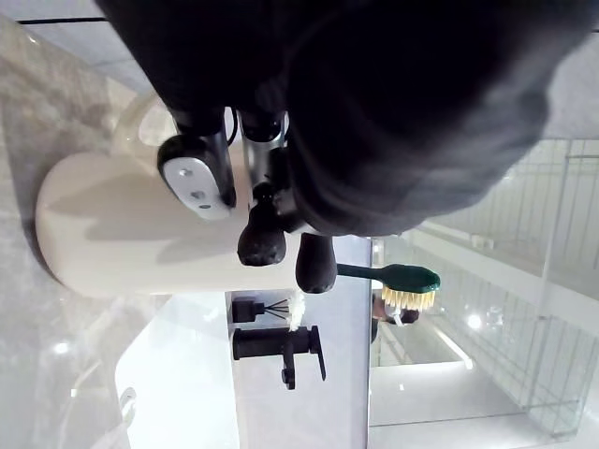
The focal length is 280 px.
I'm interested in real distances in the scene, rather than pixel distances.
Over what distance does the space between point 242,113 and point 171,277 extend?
0.100 m

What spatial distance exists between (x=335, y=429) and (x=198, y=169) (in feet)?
2.704

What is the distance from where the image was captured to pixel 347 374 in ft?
2.282

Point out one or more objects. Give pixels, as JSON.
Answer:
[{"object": "brush", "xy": [407, 279]}]

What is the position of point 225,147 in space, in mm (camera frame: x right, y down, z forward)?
(-26, -29, 90)

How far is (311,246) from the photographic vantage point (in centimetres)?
11.6

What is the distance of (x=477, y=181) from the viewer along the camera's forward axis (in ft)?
0.198

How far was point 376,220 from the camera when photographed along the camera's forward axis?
0.243ft

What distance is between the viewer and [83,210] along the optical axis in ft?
0.431

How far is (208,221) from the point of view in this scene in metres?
0.141

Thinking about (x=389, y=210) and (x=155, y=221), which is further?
(x=155, y=221)

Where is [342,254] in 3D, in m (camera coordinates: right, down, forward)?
(0.076, 0.038, 0.621)

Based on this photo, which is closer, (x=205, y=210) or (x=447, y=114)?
(x=447, y=114)

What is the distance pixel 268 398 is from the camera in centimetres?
68.0

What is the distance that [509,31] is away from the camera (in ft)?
0.124

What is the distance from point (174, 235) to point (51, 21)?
0.349ft

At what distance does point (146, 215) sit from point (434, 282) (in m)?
0.140

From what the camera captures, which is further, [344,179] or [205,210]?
[205,210]
